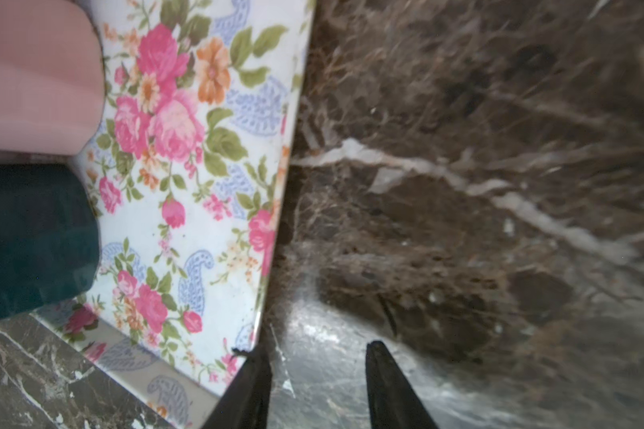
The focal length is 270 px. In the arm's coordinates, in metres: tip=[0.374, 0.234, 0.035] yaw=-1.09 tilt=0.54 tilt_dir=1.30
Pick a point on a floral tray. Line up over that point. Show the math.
Floral tray: at (180, 167)
Going straight down, the gripper lands at: (333, 330)
Offset right in the picture ≈ -0.078 m
Offset up in the picture ≈ 0.063 m
Picture right, in the arm's axes = (cos(yaw), sin(yaw)) = (cos(-1.09), sin(-1.09)) = (0.462, -0.887)
Picture up, in the arm's axes = (-sin(yaw), cos(yaw)) = (0.887, 0.462)
Move = offset right × picture right + offset up × picture up = -0.078 × (0.462, -0.887) + 0.063 × (0.887, 0.462) = (0.020, 0.098) m
Target = tip + move = (0.374, 0.234) + (0.020, 0.098) = (0.394, 0.332) m
Length of the move = √(0.020² + 0.098²) = 0.100 m
Lined up to begin with (within 0.02 m)? 0.100 ≥ 0.02, so no
